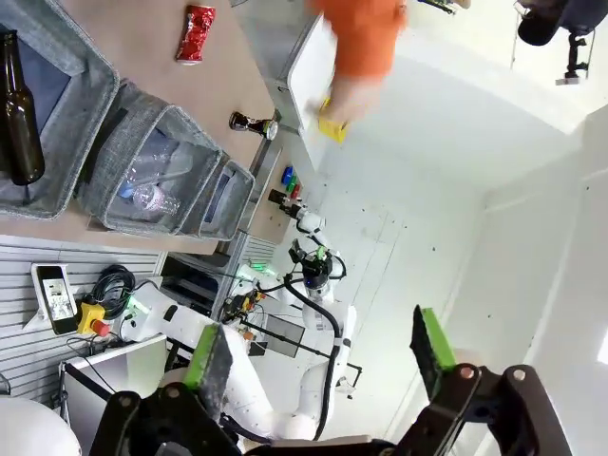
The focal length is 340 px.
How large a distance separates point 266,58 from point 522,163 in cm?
225.5

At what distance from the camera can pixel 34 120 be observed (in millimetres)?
309

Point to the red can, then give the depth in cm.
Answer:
[197,19], 54.7 cm

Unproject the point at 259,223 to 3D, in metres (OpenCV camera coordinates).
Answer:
(-0.302, -0.063, 2.303)

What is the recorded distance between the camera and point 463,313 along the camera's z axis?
121.99 inches

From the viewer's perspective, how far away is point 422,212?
3.570 m

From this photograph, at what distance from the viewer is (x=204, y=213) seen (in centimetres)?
82.4

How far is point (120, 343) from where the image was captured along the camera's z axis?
0.963 meters

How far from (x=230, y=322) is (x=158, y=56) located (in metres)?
1.968

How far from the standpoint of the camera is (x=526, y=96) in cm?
181.6

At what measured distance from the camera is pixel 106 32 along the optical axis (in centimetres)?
39.6

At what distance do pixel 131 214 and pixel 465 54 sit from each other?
2.198 metres

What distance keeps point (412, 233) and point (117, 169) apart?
3.428 m

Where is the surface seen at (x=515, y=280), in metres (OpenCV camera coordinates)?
(1.651, 0.374, 2.346)

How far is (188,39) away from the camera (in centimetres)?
56.5

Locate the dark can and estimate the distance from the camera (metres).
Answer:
(249,123), 0.936 metres

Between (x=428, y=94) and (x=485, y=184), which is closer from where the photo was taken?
(x=428, y=94)

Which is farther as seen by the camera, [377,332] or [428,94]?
[377,332]

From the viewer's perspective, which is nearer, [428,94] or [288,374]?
[428,94]
